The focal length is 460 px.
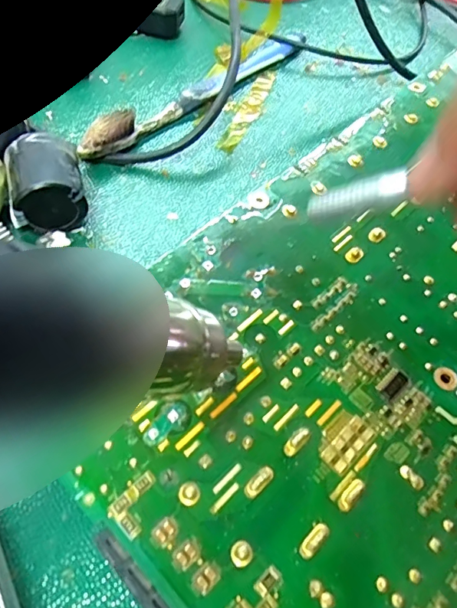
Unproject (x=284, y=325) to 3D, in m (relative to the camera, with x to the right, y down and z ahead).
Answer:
(0.018, 0.007, 0.151)

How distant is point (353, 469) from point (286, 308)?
54 millimetres

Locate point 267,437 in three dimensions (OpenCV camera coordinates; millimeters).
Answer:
(11, 38, 132)

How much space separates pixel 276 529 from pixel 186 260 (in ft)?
0.295

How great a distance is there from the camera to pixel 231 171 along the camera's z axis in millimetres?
238

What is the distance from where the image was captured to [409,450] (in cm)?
13.2

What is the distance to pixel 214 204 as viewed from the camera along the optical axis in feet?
0.738

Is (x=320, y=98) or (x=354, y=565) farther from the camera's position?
(x=320, y=98)

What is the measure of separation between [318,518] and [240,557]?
23 mm

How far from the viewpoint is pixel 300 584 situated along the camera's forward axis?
0.372 feet

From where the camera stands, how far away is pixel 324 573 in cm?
11.5

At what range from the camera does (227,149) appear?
247mm

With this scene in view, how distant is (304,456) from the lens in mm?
129

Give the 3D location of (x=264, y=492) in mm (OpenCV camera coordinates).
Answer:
(10, 51, 124)

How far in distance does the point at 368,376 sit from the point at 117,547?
0.282ft

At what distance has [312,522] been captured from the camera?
0.120m

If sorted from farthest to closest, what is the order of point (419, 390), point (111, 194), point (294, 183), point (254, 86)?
point (254, 86) → point (111, 194) → point (294, 183) → point (419, 390)

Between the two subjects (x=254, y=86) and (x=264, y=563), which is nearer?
(x=264, y=563)

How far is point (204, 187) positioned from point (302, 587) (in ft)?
0.581

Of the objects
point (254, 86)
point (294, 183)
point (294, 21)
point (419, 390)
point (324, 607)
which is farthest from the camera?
point (294, 21)

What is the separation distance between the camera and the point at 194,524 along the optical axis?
0.119 m

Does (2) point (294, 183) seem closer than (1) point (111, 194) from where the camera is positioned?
Yes

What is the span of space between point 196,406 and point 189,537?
34 millimetres
